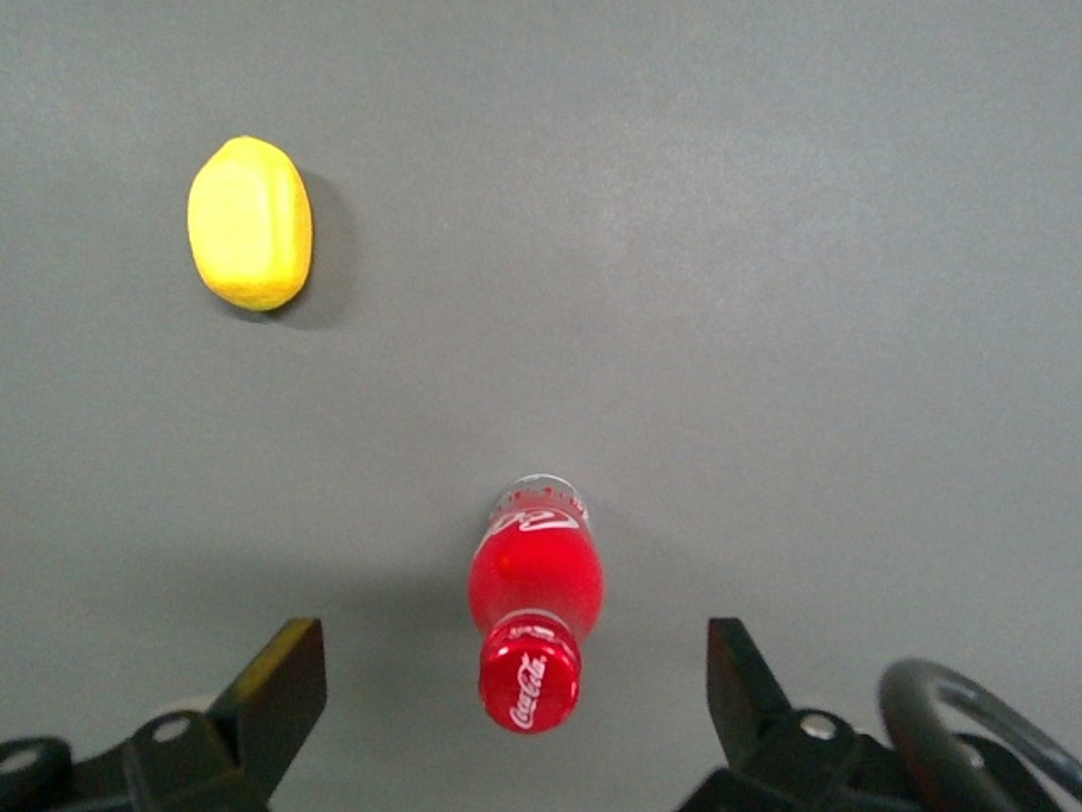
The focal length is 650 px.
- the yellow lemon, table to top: 41mm.
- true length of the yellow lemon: 80mm.
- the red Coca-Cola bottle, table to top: 186mm.
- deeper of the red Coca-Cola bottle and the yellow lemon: The yellow lemon.
